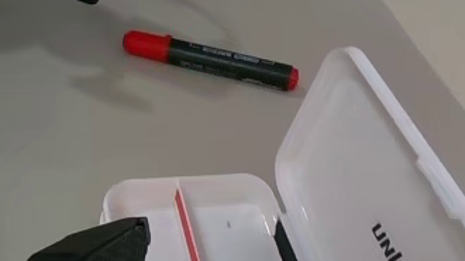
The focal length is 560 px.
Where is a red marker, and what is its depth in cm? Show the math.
Position in the image: (209, 58)
Opposite edges: (123, 39), (298, 81)
Apparent size = sqrt((298 - 123)**2 + (81 - 39)**2) = 180 px
Physical size ~ 12.0 cm
Depth = focal length * physical size / apparent size = 560 * 12.0 / 180 = 37.3 cm
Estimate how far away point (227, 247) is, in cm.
27.8
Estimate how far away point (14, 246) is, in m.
0.25
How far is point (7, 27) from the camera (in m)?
0.36
